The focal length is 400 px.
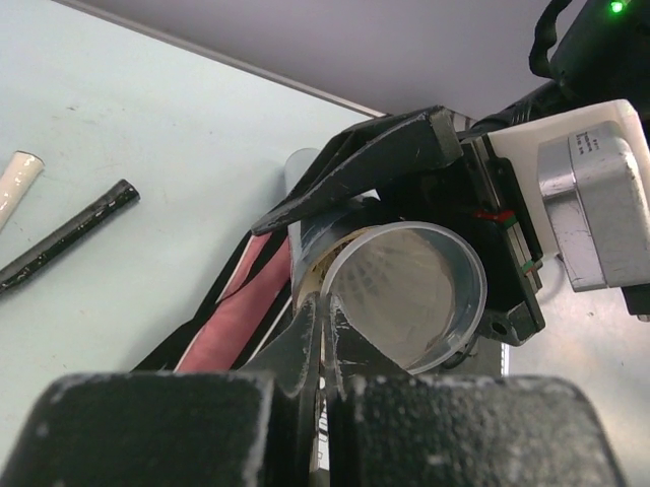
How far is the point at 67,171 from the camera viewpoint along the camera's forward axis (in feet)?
1.556

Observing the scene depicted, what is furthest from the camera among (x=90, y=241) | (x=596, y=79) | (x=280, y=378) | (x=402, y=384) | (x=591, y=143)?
(x=90, y=241)

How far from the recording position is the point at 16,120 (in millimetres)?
489

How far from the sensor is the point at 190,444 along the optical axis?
3.1 cm

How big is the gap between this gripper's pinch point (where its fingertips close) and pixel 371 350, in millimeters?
59

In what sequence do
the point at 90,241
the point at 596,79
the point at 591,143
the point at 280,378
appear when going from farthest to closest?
the point at 90,241 → the point at 596,79 → the point at 591,143 → the point at 280,378

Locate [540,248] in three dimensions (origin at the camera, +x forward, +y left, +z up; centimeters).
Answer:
(17.4, -9.4, -0.1)

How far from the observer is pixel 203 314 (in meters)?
0.432

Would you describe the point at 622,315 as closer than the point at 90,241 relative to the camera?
No

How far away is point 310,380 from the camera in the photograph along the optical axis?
74mm

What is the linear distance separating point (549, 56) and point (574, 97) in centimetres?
4.0

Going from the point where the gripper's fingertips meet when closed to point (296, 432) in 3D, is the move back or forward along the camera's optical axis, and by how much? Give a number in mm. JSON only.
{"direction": "back", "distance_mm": 99}

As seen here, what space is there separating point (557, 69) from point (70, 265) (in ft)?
1.544

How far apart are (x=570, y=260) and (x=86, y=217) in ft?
1.521

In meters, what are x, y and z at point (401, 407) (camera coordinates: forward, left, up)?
(0.032, -0.006, -0.013)

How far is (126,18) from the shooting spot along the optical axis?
2.156ft

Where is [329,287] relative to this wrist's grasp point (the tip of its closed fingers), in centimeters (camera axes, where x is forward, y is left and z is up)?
(0.2, -0.2, 0.2)

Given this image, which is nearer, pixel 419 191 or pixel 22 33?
pixel 419 191

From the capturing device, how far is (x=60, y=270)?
16.69 inches

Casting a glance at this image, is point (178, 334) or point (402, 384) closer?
point (402, 384)

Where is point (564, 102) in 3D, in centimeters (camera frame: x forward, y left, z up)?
(18.6, -11.2, 6.8)

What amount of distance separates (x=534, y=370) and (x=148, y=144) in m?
0.584

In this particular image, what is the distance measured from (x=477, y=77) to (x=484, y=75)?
0.035 feet

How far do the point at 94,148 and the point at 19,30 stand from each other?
23.0 centimetres

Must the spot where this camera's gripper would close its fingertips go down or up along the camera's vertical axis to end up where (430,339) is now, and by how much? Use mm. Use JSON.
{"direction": "down", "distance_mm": 22}

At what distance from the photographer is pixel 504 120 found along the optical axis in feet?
0.677

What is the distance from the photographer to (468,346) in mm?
502
